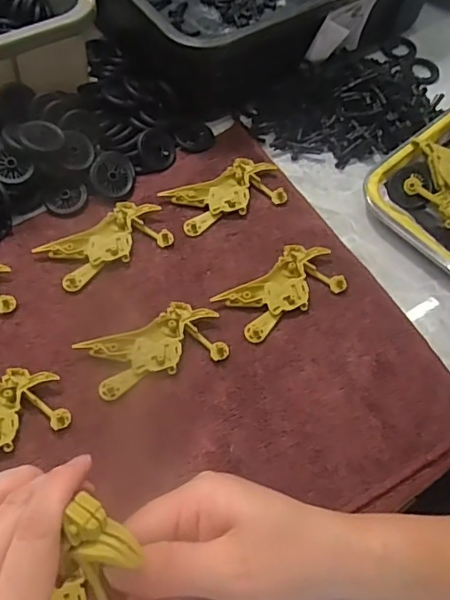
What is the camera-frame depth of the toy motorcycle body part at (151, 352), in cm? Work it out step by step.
Opposite edges: (97, 392), (226, 344)
Physical size parallel to the image plane ≈ 10.3 cm
Size in pixels = √((226 − 97)² + (392 − 344)²) = 138 px
Focal length ≈ 550 px
Distance from the camera = focal length × physical size / size in pixels = 550 × 10.3 / 138 = 41.1 cm
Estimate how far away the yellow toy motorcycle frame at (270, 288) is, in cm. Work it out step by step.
Opposite edges: (228, 307), (326, 247)
Physical size parallel to the image plane ≈ 9.2 cm
Size in pixels = √((326 − 228)² + (307 − 247)²) = 115 px
Distance from the camera = focal length × physical size / size in pixels = 550 × 9.2 / 115 = 44.0 cm
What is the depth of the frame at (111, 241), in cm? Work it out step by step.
Opposite edges: (52, 258), (159, 205)
Physical size parallel to the image plane ≈ 10.0 cm
Size in pixels = √((159 − 52)² + (258 − 205)²) = 119 px
Distance from the camera = focal length × physical size / size in pixels = 550 × 10.0 / 119 = 46.2 cm
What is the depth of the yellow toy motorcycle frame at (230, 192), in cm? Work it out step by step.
Opposite edges: (174, 203), (276, 166)
Physical size parallel to the image plane ≈ 9.6 cm
Size in pixels = √((276 − 174)² + (203 − 166)²) = 109 px
Distance from the camera = focal length × physical size / size in pixels = 550 × 9.6 / 109 = 48.4 cm
